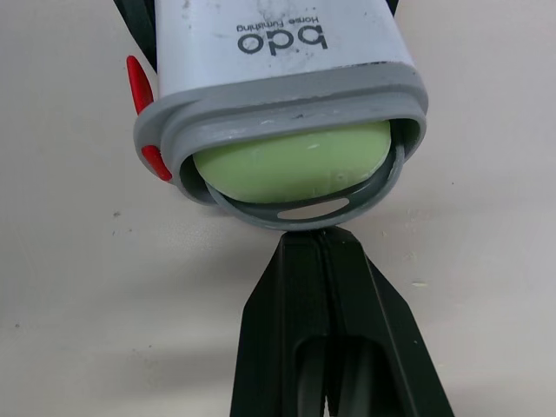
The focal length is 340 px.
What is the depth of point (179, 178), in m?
0.076
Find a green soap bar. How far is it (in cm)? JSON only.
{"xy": [314, 164], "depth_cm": 7.3}
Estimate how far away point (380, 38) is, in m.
0.074
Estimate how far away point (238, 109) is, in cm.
6.7
